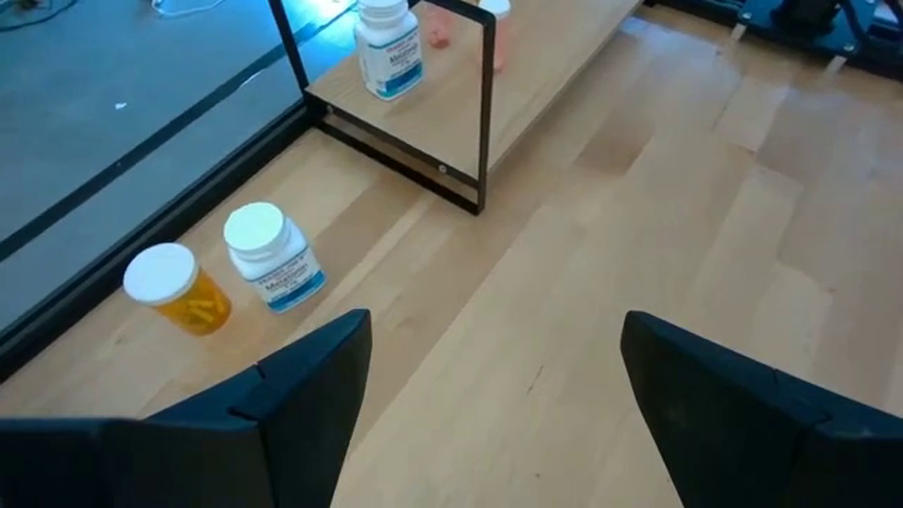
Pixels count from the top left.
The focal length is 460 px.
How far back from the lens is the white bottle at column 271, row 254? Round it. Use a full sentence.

The white bottle at column 271, row 254 is at a depth of 30 cm.

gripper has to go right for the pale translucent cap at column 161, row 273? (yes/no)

No.

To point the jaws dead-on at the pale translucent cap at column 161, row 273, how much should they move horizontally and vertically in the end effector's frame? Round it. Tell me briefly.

The gripper should go 20 cm left and 6 cm down.

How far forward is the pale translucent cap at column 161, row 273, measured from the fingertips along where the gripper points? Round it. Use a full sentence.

For the fingertips to be even with the pale translucent cap at column 161, row 273, the arm must advance 18 cm.

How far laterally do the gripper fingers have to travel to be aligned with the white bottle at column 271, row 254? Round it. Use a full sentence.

To line the gripper up with the white bottle at column 271, row 254, it needs to move 13 cm left.

